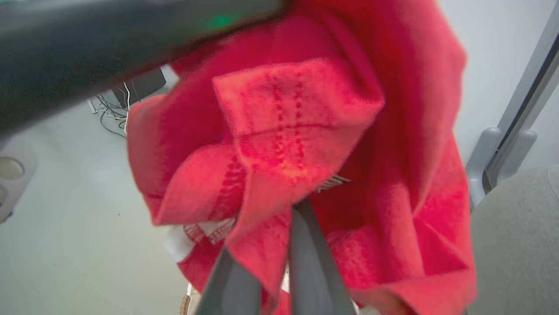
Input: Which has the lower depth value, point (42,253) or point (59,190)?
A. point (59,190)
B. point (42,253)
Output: B
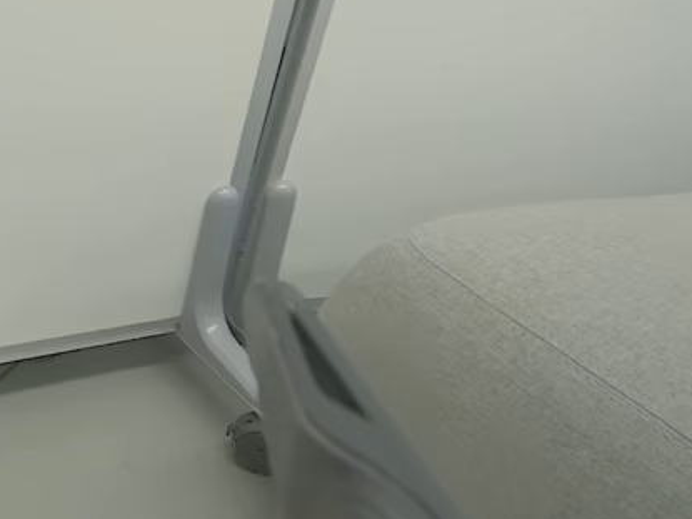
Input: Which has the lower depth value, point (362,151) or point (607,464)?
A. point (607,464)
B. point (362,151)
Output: A
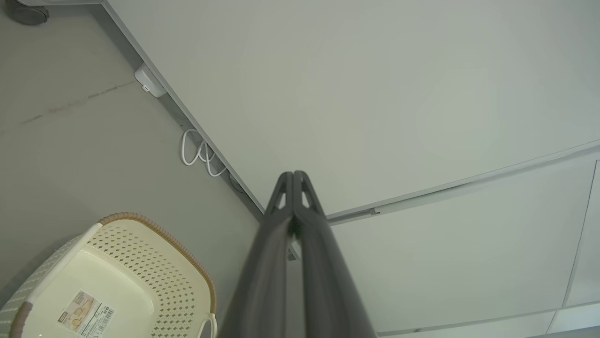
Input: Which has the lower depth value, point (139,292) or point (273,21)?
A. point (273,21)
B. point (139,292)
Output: B
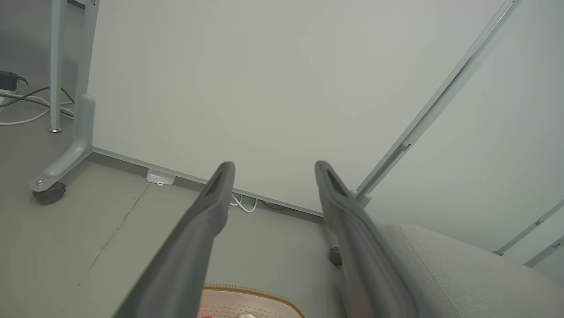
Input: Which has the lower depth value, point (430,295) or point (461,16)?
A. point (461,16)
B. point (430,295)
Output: B
